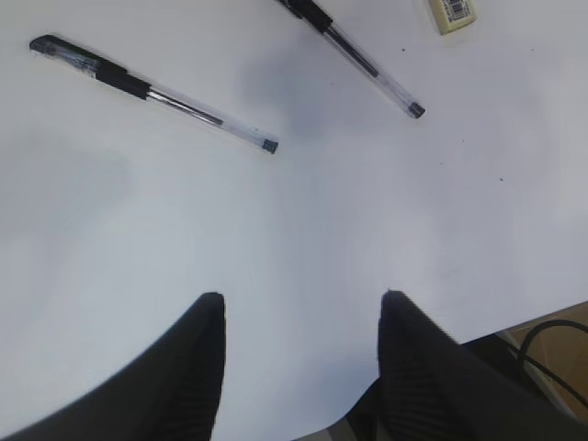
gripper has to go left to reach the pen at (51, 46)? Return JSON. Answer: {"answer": true}
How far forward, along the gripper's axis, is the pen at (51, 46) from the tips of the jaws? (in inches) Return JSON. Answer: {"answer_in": 6.8}
